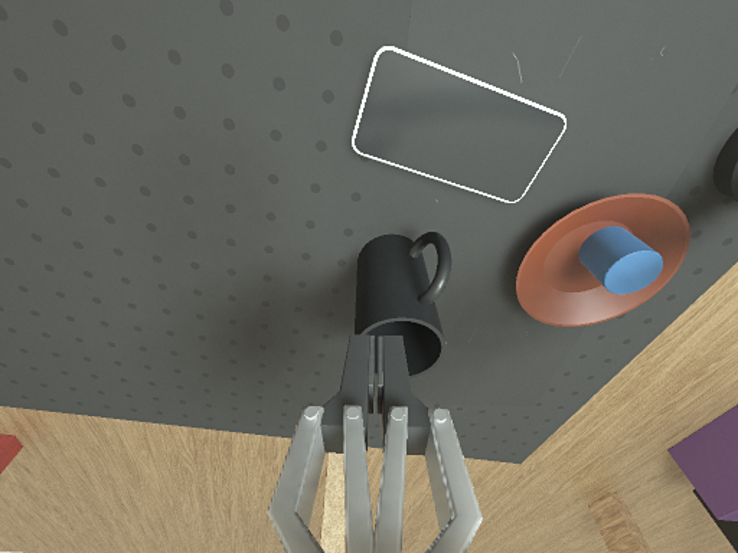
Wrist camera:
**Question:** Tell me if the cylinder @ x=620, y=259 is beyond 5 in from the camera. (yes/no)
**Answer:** yes

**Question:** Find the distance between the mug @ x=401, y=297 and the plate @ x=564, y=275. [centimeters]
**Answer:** 20.4 cm

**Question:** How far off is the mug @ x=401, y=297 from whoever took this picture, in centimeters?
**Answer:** 23.5 cm

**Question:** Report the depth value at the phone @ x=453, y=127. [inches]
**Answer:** 9.7 in

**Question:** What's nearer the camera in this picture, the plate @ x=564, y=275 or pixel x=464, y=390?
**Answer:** the plate @ x=564, y=275

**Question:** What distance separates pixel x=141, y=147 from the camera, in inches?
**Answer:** 10.4 in

